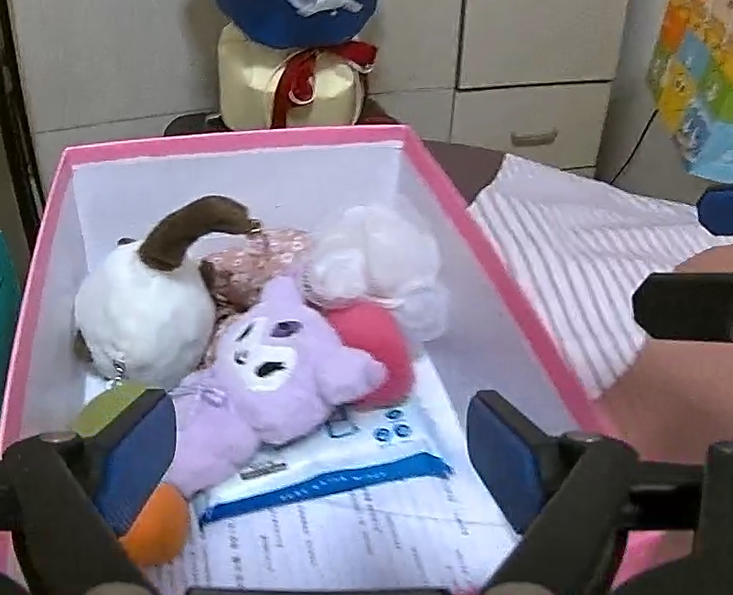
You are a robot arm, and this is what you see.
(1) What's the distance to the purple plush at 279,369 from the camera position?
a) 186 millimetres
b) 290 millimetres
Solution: b)
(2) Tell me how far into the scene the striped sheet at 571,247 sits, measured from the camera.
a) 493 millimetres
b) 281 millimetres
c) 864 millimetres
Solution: a)
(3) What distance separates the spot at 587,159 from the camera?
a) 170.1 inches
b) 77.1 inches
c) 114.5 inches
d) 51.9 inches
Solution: d)
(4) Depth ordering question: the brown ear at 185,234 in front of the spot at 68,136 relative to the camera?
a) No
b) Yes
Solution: b)
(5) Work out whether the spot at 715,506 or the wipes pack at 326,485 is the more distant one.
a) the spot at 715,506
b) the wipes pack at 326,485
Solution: b)
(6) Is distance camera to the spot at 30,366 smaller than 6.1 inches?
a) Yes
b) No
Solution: b)
